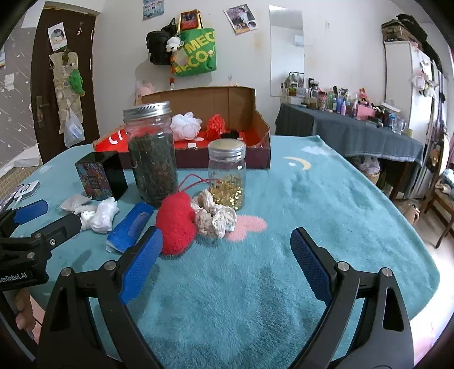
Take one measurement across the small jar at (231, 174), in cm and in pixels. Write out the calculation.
Real size: about 4.2 cm
Opposite edges: (208, 174), (245, 174)
Size in the image = 245 - 208 = 37 px
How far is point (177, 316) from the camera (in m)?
0.097
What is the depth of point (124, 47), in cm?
107.2
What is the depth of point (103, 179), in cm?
20.2
